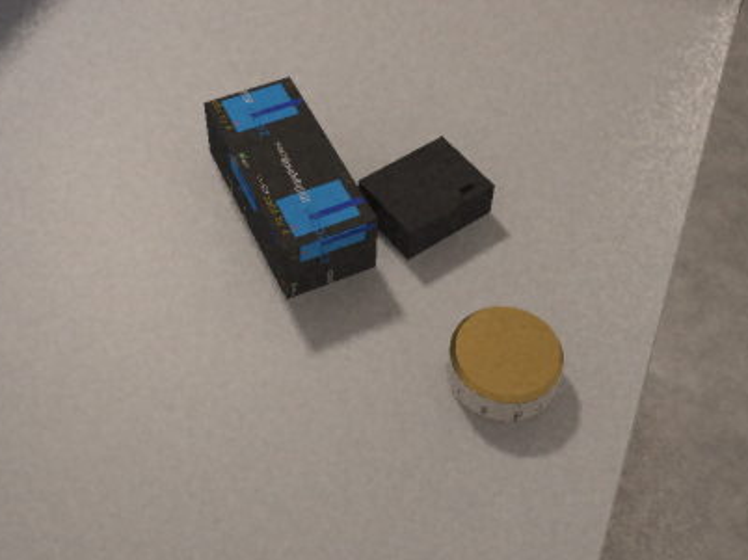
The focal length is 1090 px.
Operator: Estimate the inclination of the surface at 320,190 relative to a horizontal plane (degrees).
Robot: 0 degrees
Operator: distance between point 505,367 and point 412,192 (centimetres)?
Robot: 18 cm
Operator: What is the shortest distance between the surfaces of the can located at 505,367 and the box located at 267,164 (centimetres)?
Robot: 10 cm
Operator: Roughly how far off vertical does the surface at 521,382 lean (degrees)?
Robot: 90 degrees
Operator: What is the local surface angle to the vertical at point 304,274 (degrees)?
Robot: 0 degrees
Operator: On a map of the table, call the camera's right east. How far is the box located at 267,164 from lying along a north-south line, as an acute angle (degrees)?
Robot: 28 degrees
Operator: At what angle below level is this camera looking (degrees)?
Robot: 54 degrees
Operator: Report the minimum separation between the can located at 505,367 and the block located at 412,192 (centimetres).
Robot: 9 cm
